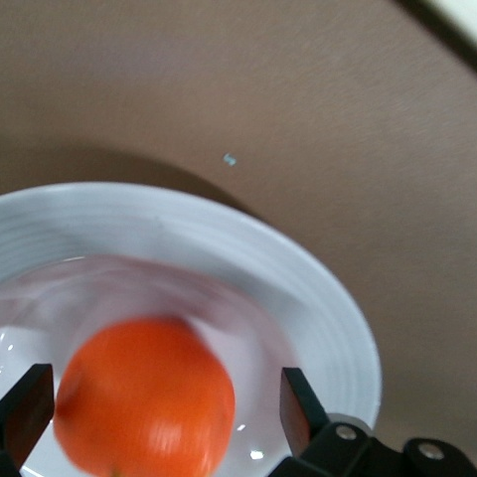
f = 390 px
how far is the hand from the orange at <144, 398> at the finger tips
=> 28 mm
